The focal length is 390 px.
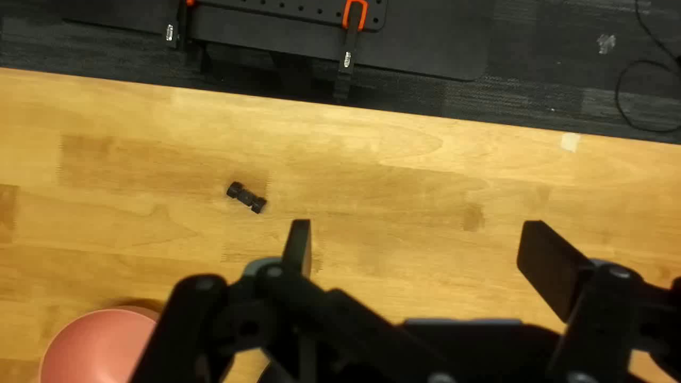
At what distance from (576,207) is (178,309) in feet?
1.84

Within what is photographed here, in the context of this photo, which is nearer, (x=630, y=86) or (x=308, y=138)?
(x=308, y=138)

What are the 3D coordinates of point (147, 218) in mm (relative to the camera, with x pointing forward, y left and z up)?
(515, 257, -33)

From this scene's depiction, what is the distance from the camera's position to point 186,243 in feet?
1.70

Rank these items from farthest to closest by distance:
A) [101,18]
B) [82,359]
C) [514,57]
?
[514,57] > [101,18] > [82,359]

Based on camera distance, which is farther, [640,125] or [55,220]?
[640,125]

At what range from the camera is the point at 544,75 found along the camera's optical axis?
1333 mm

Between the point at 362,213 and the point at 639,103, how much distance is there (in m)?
1.33

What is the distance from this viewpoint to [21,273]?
0.51 meters

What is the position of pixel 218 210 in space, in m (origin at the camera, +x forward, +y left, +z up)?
(0.517, 0.165, -0.023)

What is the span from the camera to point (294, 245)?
0.13 m

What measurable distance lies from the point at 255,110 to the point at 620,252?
20.84 inches

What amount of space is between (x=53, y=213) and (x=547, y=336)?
1.962 feet

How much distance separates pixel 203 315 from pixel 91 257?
1.698ft

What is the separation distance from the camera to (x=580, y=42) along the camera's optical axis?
133.2 centimetres

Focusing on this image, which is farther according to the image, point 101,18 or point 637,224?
point 101,18

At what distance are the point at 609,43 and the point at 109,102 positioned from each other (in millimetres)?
1521

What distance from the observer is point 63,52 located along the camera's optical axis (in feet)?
4.23

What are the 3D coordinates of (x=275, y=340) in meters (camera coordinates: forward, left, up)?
(0.117, 0.020, -0.044)

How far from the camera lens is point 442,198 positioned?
0.53m

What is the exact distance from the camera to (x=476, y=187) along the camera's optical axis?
526mm

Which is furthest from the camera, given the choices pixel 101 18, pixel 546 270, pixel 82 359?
pixel 101 18

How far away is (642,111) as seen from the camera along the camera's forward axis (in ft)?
4.42
